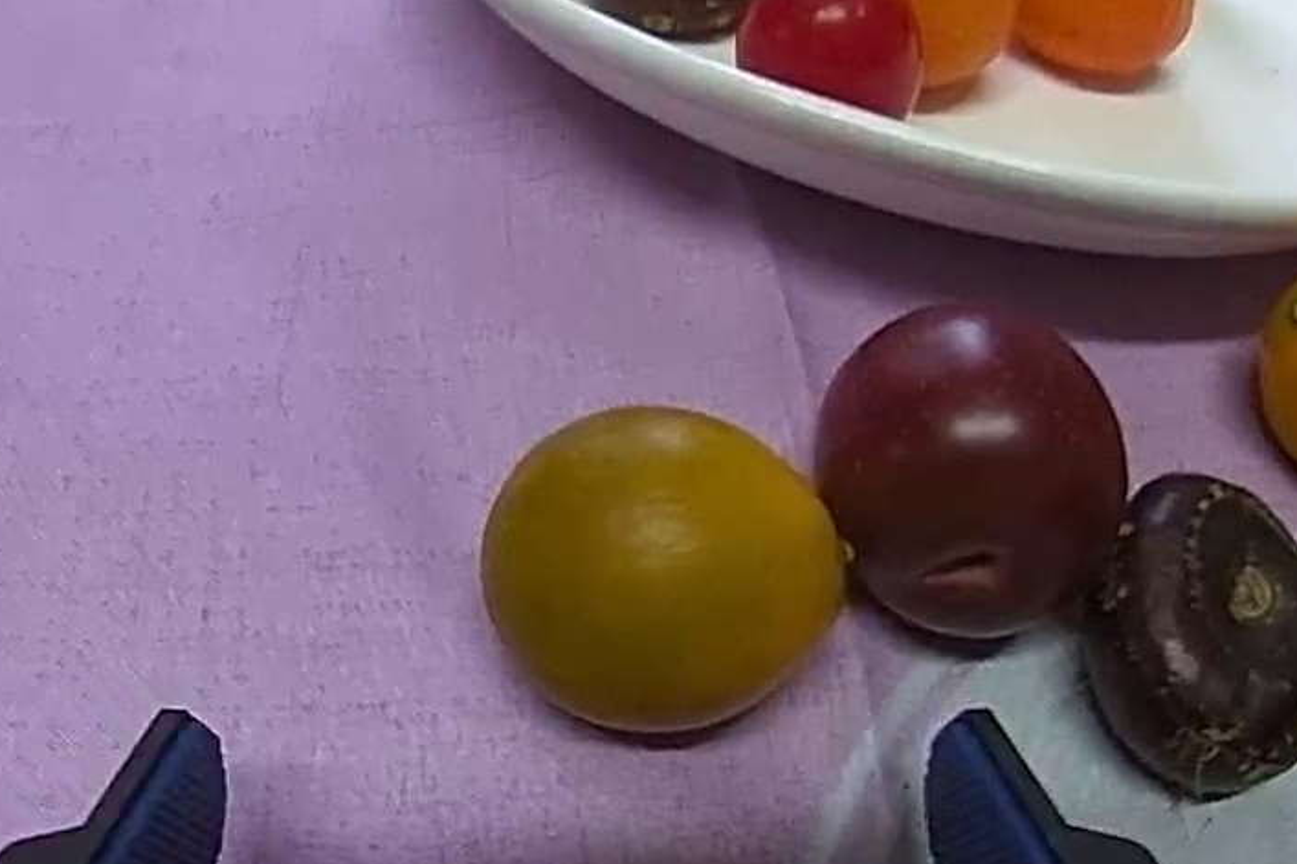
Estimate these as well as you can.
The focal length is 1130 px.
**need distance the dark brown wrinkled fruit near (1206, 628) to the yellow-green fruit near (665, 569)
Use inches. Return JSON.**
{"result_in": 3}

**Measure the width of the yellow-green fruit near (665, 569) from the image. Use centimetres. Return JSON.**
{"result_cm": 4}

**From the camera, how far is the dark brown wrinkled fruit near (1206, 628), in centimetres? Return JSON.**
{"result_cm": 12}

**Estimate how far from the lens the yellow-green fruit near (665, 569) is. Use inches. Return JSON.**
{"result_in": 5}

